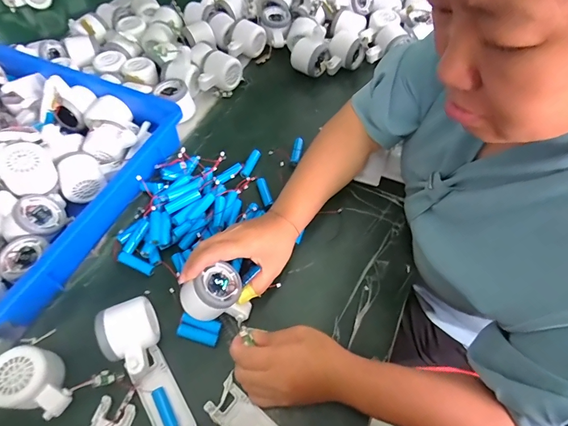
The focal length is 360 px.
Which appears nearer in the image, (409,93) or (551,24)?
(551,24)

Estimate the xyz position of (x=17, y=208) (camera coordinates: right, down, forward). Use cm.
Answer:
(-32.9, -0.5, 44.4)

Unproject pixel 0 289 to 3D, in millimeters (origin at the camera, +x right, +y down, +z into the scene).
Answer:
(-335, 91, 426)

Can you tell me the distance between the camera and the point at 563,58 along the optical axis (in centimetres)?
18.9

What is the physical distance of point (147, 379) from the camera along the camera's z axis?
40.6 centimetres

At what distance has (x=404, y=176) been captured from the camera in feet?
1.719

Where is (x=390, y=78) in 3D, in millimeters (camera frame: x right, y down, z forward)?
(134, -170, 454)

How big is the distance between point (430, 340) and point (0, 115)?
0.786 meters

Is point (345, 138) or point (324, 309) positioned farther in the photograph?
point (345, 138)

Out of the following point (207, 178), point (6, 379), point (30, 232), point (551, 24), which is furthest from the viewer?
point (207, 178)

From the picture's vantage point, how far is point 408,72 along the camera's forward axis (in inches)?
17.56

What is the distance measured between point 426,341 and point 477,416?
27.4 centimetres

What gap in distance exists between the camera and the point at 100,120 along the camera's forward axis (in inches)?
22.74

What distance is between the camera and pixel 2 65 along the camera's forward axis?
66.8cm

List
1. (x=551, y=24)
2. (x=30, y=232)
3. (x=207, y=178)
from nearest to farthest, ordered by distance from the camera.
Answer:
1. (x=551, y=24)
2. (x=30, y=232)
3. (x=207, y=178)

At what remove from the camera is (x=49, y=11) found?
0.871 meters

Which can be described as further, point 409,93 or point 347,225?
point 347,225

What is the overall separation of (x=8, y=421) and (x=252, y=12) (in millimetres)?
771

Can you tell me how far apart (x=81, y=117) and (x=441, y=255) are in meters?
0.565

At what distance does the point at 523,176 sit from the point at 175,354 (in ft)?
1.345

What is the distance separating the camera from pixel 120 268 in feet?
1.576

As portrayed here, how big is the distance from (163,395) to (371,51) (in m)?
0.670

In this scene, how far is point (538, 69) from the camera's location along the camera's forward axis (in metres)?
0.198
